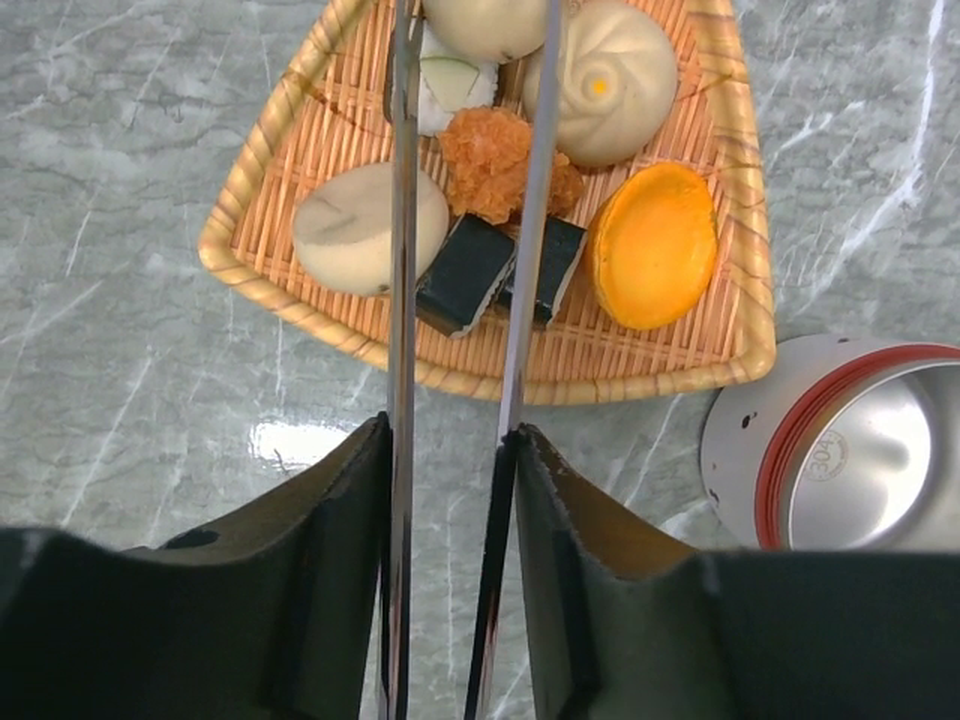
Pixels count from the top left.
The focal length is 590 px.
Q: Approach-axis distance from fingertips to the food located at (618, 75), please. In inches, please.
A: The food located at (618, 75) is 5.2 in ahead.
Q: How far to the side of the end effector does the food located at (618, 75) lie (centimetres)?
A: Estimate: 5.5 cm right.
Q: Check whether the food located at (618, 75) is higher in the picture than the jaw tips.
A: Yes.
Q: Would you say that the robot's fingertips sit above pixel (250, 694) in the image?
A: Yes.
